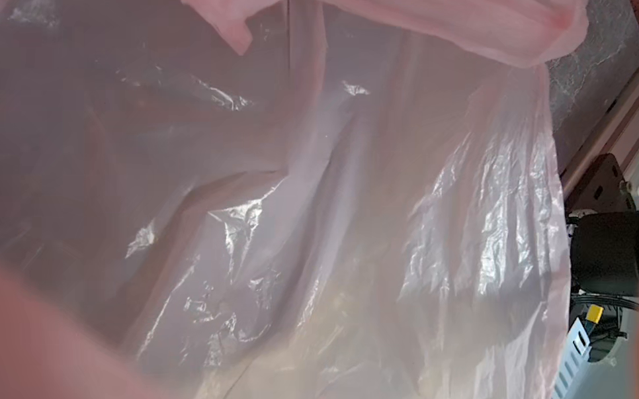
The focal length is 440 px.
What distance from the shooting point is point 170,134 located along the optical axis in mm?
227

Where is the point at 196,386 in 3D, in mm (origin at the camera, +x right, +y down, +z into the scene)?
(-59, 85, 213)

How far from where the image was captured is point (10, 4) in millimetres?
202

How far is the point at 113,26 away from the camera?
22.1 centimetres

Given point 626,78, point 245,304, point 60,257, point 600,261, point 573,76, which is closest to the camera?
point 60,257

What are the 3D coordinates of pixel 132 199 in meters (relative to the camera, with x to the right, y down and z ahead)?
(-0.089, 0.001, 0.217)

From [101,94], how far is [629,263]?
1.071ft

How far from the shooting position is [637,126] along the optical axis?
450 millimetres

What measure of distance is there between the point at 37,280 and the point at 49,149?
0.054 meters

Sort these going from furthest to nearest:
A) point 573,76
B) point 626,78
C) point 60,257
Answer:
point 626,78
point 573,76
point 60,257

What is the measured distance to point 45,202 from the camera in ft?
0.659

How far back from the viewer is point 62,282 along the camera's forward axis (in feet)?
0.657

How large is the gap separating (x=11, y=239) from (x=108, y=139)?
5.7 centimetres

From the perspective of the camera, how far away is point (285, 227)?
0.241 meters

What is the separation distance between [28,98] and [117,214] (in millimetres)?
58

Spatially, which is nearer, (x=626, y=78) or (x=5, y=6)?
(x=5, y=6)

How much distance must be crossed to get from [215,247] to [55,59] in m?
0.106

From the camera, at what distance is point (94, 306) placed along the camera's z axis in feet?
0.670

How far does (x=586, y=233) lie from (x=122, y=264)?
31.4cm

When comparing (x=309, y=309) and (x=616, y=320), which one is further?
(x=616, y=320)

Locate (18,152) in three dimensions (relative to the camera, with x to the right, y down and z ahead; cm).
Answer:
(-12.9, -1.8, 19.8)

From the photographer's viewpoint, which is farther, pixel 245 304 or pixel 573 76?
pixel 573 76

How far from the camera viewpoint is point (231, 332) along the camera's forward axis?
0.225m
